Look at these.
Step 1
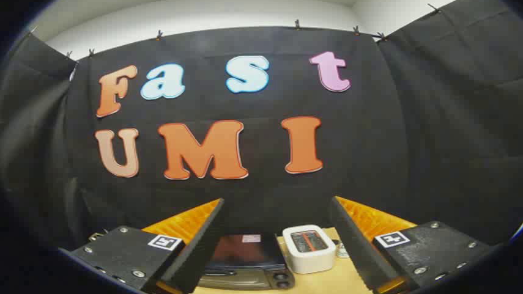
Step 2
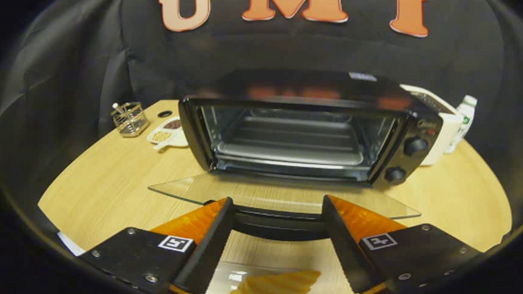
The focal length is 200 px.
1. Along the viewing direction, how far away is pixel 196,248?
That's 3.3 in.
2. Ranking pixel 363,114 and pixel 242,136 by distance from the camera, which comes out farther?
Pixel 242,136, it's more distant.
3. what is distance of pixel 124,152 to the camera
I'd estimate 18.3 in.
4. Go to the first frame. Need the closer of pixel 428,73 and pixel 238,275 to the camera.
That's pixel 238,275.
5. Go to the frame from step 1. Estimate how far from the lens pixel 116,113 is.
That's 33.1 in.
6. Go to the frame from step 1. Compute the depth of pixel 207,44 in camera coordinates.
About 35.6 in.
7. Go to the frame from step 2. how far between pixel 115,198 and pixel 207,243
Looks like 14.8 in.
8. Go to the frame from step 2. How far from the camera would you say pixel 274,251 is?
Somewhere near 10.2 in.
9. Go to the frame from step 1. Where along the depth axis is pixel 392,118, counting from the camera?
I'd estimate 36.9 in.
